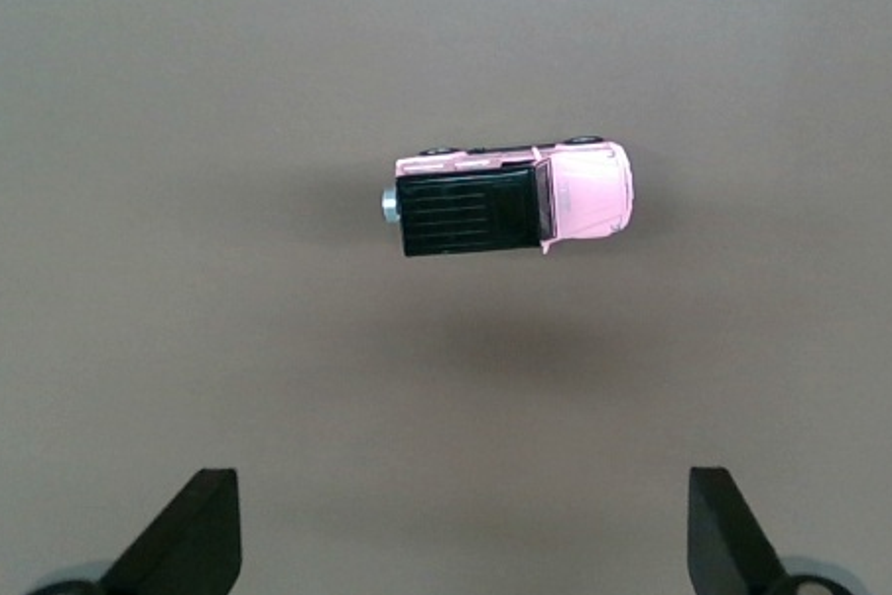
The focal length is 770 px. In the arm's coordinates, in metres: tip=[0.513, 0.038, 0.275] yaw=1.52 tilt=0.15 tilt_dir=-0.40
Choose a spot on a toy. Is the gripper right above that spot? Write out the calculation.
Toy: at (536, 194)
Going straight down, the gripper lands at: (516, 212)
Error right in the picture ≈ 0.011 m
Error up in the picture ≈ 0.009 m
Picture right, in the arm's axes = (cos(yaw), sin(yaw)) = (cos(1.52), sin(1.52)) = (0.051, 0.999)
Picture up, in the arm's axes = (-sin(yaw), cos(yaw)) = (-0.999, 0.051)
Move = error right × picture right + error up × picture up = 0.011 × (0.051, 0.999) + 0.009 × (-0.999, 0.051) = (-0.008, 0.011) m
New position = tip + move = (0.513, 0.038) + (-0.008, 0.011) = (0.505, 0.049) m
Distance to move = √((-0.008)² + 0.011²) = 0.014 m
Lined up (within 0.02 m)? 0.014 < 0.02, so yes
